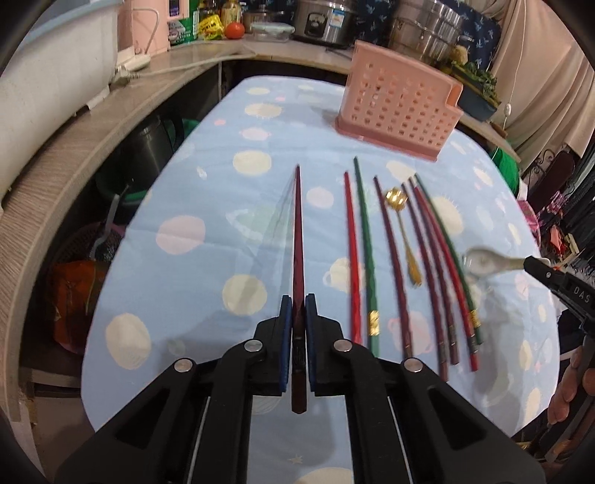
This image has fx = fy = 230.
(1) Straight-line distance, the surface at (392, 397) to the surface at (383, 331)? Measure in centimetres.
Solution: 11.6 cm.
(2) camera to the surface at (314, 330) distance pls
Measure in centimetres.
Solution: 9.1 cm.
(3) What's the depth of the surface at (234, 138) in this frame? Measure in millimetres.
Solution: 274 mm.
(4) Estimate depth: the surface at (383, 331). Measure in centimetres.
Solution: 17.1 cm.
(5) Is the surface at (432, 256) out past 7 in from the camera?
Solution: Yes.
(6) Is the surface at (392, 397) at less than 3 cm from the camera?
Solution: No.
